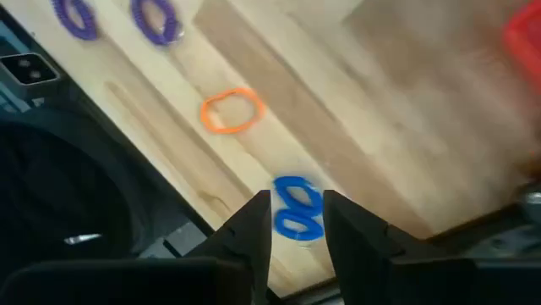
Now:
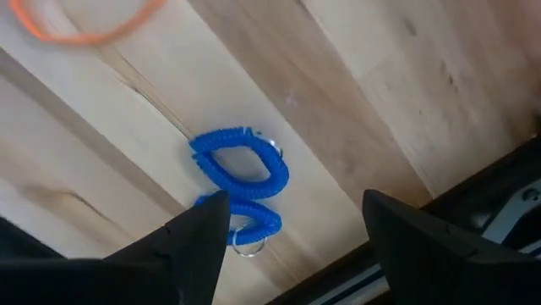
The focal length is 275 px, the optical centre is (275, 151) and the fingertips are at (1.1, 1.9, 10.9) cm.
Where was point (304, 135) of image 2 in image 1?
[337, 182]
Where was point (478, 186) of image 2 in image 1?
[463, 231]
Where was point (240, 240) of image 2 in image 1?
[300, 237]
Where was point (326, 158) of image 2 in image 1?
[353, 197]
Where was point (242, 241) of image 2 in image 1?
[301, 239]
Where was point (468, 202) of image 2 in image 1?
[457, 239]
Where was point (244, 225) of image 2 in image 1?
[302, 229]
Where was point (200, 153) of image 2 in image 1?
[279, 187]
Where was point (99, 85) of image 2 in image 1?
[234, 150]
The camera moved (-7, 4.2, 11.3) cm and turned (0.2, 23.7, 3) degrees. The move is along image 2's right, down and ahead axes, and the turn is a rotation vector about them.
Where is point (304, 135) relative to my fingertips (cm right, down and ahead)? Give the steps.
Same point in image 1: (337, 182)
Lens distortion: small
Corrected for the turn = (337, 182) rotated by (-0.2, -23.7, -3) degrees = (223, 182)
Parallax in x = 223 − 304 = -81 px
Pixels from centre = 223 − 275 = -52 px
Depth = (focal length × move right − pixels from centre × move ahead) ÷ parallax = (275 × (-7) − (-52) × 11.3) ÷ (-81) = (-1925 − (-587.6)) ÷ (-81) = -1337.4 ÷ (-81) = 16.5 cm
Right of the camera = (x − centre x) × depth ÷ focal length = (304 − 275) × 16.5 ÷ 275 = 1.7 cm
Down from the camera = (y − centre y) × depth ÷ focal length = (135 − 151) × 16.5 ÷ 275 = -1.0 cm
From the fingertips = (right, down, depth) − fingertips = (1.7, -1.0, 16.5) − (1.1, 1.9, 10.9) = (0.6, -2.9, 5.6) cm
Between the fingers? no
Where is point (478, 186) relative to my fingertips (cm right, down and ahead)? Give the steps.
Same point in image 1: (463, 231)
Lens distortion: small
Corrected for the turn = (463, 231) rotated by (-0.2, -23.7, -3) degrees = (330, 213)
Parallax in x = 330 − 478 = -148 px
Pixels from centre = 330 − 275 = 55 px
Depth = (focal length × move right − pixels from centre × move ahead) ÷ parallax = (275 × (-7) − 55 × 11.3) ÷ (-148) = (-1925 − 621.5) ÷ (-148) = -2546.5 ÷ (-148) = 17.2 cm
Right of the camera = (x − centre x) × depth ÷ focal length = (478 − 275) × 17.2 ÷ 275 = 12.7 cm
Down from the camera = (y − centre y) × depth ÷ focal length = (186 − 151) × 17.2 ÷ 275 = 2.2 cm
From the fingertips = (right, down, depth) − fingertips = (12.7, 2.2, 17.2) − (1.1, 1.9, 10.9) = (11.6, 0.3, 6.3) cm
Between the fingers? no
